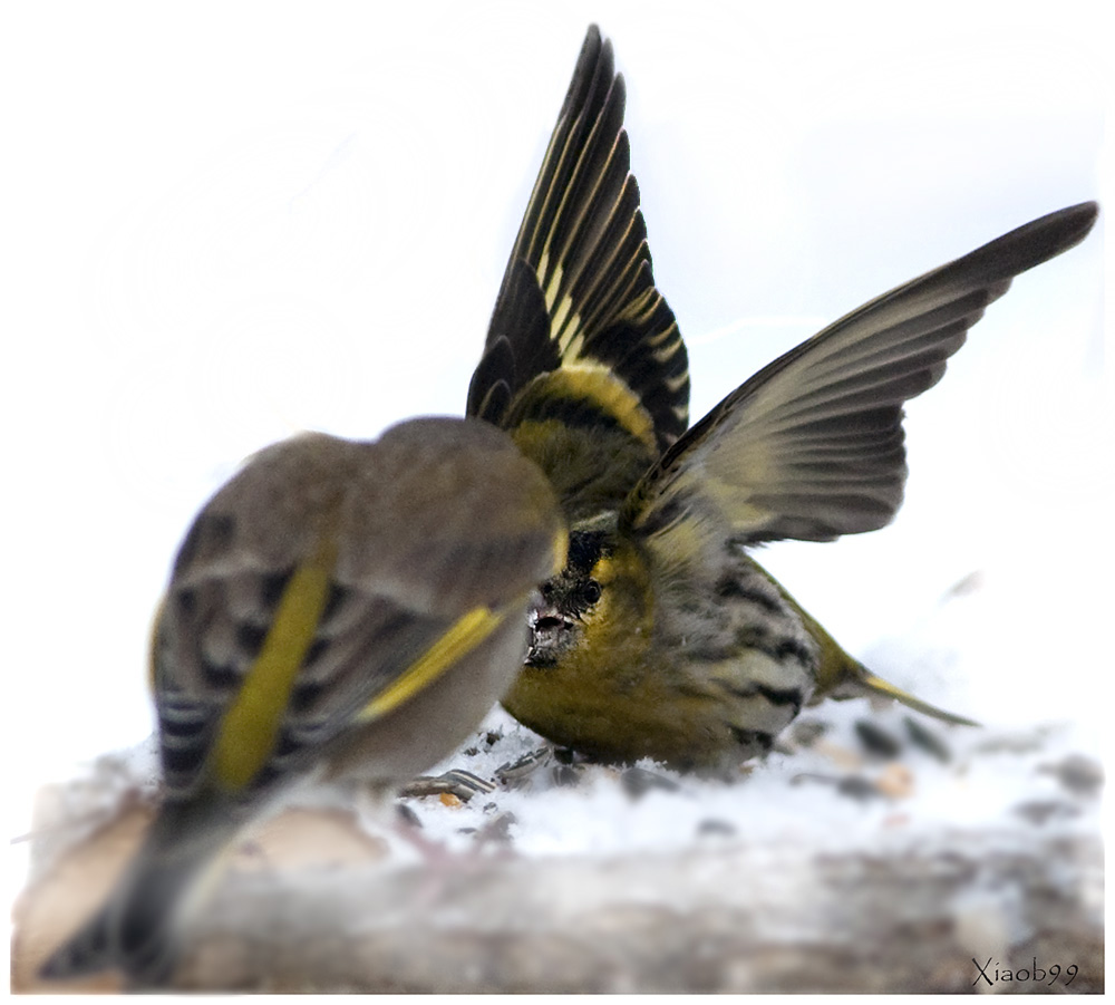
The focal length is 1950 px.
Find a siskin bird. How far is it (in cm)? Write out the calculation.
Location: (707, 484)
Edges: (607, 44), (690, 769)
Apparent size = √((690 − 607)² + (769 − 44)²) = 730 px
True size ≈ 10.5 cm
Depth = focal length × true size / apparent size = 1950 × 10.5 / 730 = 28.0 cm
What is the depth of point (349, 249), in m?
0.285
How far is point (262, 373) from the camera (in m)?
0.278
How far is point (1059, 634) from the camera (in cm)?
26.3
